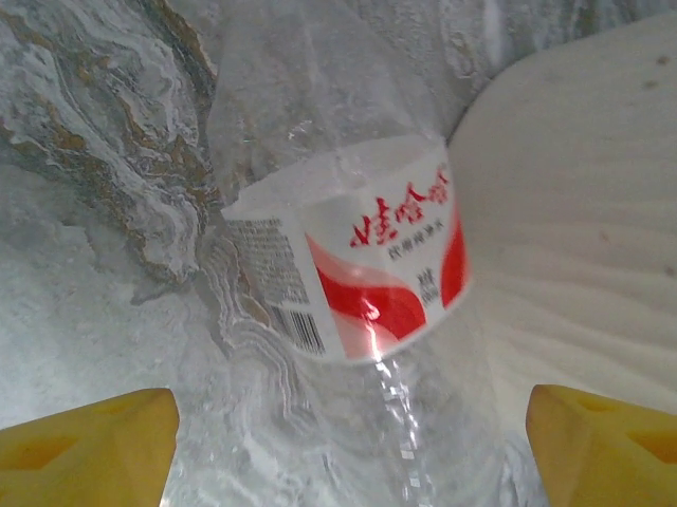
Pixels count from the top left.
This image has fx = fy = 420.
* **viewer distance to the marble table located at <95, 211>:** 12.3cm.
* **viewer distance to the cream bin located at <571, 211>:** 13.5cm.
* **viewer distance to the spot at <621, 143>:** 12.9cm.
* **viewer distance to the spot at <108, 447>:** 6.9cm.
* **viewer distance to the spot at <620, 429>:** 6.8cm.
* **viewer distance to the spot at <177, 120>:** 13.1cm.
